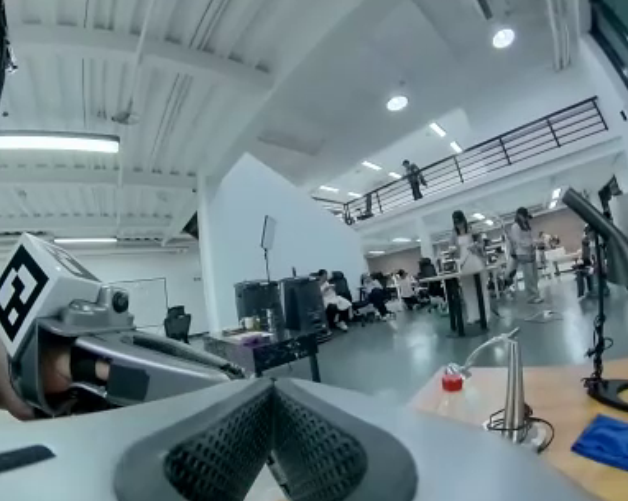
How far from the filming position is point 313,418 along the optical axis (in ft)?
0.257

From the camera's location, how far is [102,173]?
2.412 meters

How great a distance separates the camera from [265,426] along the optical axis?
0.298 ft

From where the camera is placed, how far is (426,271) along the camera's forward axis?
13.546ft

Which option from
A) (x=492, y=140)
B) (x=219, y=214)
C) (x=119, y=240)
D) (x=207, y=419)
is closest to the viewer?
(x=207, y=419)

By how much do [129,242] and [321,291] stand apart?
3545mm

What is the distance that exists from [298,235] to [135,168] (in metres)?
2.511

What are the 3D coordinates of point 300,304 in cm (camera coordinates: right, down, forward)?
(-18.7, 75.5, 340.1)

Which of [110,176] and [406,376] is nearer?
[406,376]

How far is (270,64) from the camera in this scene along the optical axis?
1784 millimetres

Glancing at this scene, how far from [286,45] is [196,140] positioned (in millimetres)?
1456

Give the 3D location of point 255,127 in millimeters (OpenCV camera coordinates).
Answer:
(-530, -1180, 2194)

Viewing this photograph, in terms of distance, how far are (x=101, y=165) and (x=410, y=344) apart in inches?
170.85

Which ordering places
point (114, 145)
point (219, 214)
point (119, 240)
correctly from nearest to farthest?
point (114, 145), point (219, 214), point (119, 240)

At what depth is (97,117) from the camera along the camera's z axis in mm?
1637

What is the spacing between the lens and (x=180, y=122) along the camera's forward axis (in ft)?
6.962

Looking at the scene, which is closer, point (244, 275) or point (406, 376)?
point (406, 376)

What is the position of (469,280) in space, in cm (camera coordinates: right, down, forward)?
(194.9, 34.9, 289.9)

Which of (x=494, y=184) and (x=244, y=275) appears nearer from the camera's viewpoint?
(x=244, y=275)

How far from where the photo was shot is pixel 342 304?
154.60 inches

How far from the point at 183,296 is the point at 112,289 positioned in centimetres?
460.5

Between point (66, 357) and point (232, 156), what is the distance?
9.335ft

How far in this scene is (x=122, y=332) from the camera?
154mm
